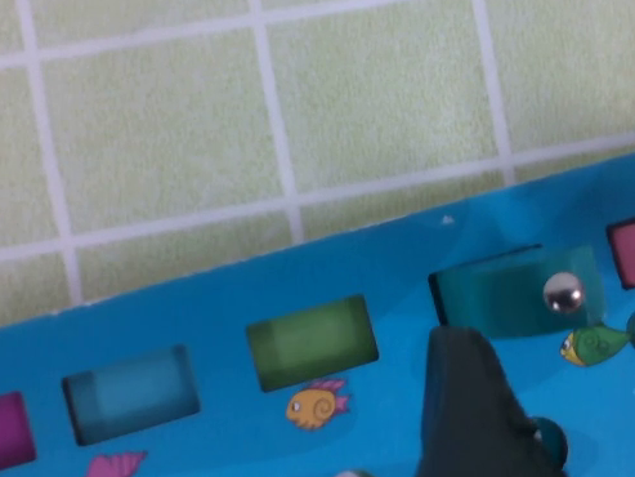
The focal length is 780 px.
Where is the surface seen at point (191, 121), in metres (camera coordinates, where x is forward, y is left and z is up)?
(0.171, 0.028, 0.026)

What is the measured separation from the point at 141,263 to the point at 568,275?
0.088 m

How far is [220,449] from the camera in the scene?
161mm

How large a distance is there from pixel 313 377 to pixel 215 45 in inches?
2.96

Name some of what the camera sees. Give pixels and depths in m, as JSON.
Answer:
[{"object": "board", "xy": [215, 446], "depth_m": 0.161}]

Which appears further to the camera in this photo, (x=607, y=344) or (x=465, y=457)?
(x=607, y=344)

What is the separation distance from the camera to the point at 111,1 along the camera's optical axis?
0.171 metres

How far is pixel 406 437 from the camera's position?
0.163 metres

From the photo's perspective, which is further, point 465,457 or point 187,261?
point 187,261

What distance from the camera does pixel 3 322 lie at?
6.49 inches

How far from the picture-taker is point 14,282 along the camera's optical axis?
0.544ft

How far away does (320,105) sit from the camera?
173 mm

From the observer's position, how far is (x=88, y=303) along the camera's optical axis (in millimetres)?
161

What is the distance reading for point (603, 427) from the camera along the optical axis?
16.4cm

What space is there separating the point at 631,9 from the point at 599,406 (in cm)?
8.9

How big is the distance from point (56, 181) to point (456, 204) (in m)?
0.086

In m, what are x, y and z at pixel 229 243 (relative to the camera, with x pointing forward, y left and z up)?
(0.169, 0.019, -0.001)
